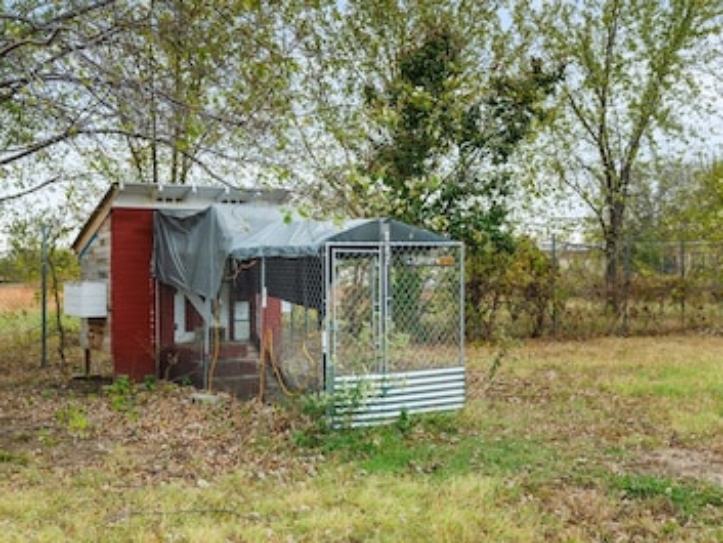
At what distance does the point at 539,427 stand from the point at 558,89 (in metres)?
10.3

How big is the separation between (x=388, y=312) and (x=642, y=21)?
12409 mm

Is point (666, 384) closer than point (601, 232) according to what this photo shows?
Yes

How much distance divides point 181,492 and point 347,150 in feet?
11.8

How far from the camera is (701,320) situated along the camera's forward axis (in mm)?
14879

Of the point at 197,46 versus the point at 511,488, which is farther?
the point at 197,46

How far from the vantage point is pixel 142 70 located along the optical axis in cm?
550

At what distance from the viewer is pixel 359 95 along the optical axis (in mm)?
12921

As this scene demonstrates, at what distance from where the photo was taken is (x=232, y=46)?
18.7 ft

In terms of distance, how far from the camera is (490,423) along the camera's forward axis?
660 centimetres

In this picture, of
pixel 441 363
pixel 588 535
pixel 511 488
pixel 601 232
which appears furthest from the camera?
pixel 601 232

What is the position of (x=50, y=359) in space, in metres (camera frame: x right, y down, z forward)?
(-4.69, 1.33, 10.95)

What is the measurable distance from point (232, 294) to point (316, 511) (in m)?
4.33

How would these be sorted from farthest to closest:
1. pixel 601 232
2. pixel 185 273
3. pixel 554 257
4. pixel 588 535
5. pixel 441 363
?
pixel 601 232 → pixel 554 257 → pixel 185 273 → pixel 441 363 → pixel 588 535

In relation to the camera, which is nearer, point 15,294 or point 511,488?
point 511,488

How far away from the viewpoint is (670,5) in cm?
1578

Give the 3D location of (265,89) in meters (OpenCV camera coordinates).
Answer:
(-0.74, -1.40, 5.66)

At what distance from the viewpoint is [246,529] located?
3.94m

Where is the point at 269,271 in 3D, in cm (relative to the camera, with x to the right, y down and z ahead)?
(-96, 0, 764)

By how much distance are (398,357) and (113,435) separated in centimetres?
256

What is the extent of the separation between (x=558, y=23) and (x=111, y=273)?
447 inches

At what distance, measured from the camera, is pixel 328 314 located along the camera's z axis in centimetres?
602

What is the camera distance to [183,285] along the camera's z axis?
26.7 feet
